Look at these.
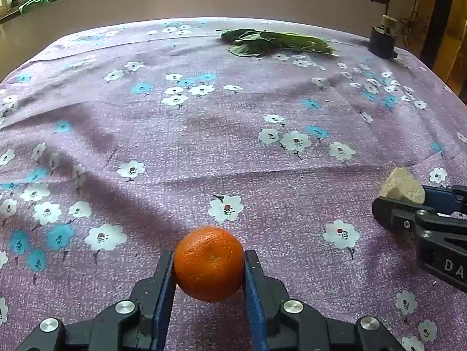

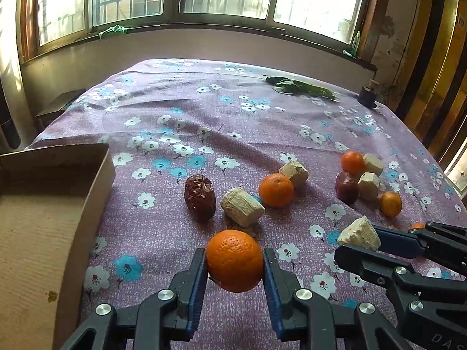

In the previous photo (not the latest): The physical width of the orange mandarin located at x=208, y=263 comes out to 1.2 in.
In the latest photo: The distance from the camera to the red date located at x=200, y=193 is 7.1 in.
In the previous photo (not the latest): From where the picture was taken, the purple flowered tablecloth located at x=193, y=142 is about 8.4 in away.
